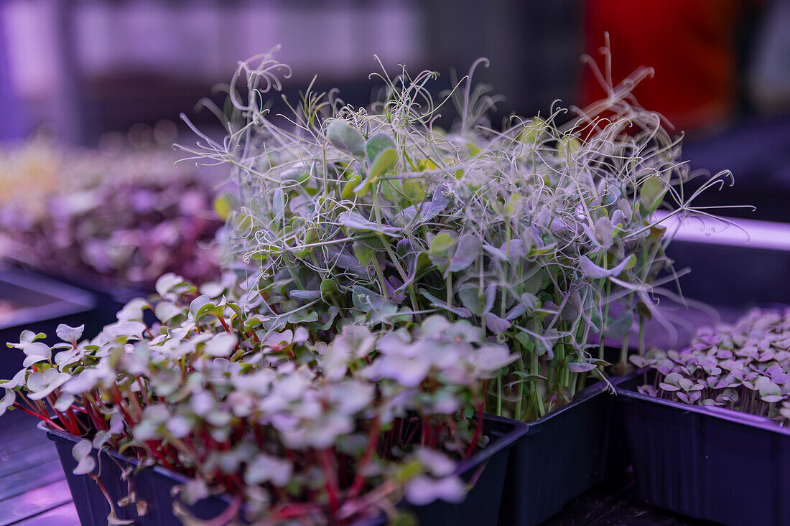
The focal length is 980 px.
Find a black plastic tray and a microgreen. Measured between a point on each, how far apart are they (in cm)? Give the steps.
Black plastic tray: at (214, 505), depth ≈ 31.9 cm
Microgreen: at (457, 217), depth ≈ 37.4 cm
Offset across the image ≈ 12.7 cm
Depth offset = 37.4 - 31.9 = 5.5 cm
Total distance = sqrt(offset across the image^2 + depth offset^2) = sqrt(12.7^2 + 5.5^2) = 13.8 cm
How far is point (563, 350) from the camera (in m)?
0.388
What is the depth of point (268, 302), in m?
0.402
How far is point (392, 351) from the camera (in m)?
0.299
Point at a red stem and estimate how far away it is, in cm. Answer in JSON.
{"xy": [365, 458], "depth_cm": 30.2}
